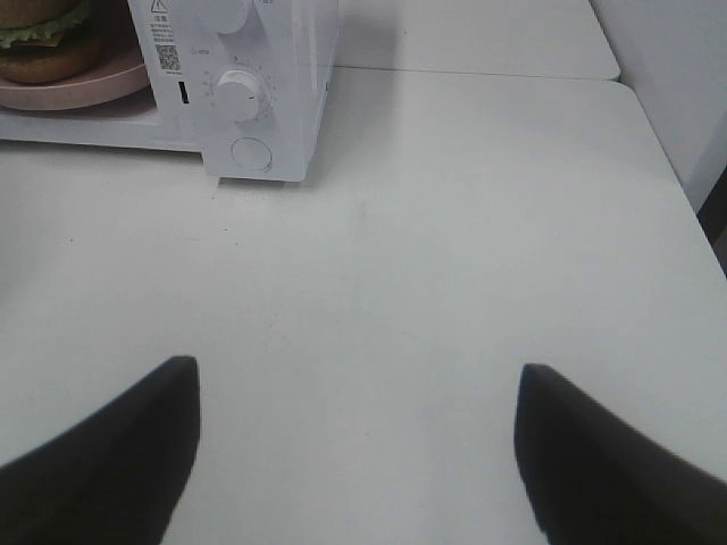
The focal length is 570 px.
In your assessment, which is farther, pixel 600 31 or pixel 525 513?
pixel 600 31

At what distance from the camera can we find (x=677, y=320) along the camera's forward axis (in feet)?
1.404

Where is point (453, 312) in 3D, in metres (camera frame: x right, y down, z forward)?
(0.068, 0.046, 0.434)

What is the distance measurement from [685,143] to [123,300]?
525mm

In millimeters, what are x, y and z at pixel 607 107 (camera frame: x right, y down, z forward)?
(261, -157, 617)

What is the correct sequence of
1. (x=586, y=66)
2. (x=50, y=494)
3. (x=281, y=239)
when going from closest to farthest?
(x=50, y=494) < (x=281, y=239) < (x=586, y=66)

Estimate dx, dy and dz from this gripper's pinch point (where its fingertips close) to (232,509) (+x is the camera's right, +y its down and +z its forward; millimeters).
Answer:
(-79, 121, 219)

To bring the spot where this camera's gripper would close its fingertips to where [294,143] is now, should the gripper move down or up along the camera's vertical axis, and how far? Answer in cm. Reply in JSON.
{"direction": "up", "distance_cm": 12.4}

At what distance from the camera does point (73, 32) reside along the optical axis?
532 millimetres

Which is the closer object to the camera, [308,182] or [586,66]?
[308,182]

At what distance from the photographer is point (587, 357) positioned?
40.8cm

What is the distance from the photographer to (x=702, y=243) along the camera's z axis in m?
0.480

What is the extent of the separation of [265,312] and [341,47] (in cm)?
41.4

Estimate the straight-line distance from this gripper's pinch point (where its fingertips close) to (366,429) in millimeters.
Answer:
265

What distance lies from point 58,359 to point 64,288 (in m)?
0.067

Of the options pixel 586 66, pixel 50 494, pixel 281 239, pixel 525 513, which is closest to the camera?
pixel 50 494

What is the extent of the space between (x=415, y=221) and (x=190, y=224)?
19.8 centimetres

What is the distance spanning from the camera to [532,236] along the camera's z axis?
48.8 centimetres

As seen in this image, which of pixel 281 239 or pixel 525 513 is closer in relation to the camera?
pixel 525 513

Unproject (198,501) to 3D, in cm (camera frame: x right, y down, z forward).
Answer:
(-9.9, 14.9, 34.2)

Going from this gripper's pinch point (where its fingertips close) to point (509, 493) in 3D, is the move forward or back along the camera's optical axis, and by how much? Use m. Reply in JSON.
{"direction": "forward", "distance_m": 0.223}

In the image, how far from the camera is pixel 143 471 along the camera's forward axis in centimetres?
8.9

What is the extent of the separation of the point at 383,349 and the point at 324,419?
0.222ft

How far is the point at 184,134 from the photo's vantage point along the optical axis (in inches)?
19.42

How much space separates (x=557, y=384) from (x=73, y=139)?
1.835 ft

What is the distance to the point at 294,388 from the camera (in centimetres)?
39.2

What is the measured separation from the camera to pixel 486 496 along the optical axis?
342mm
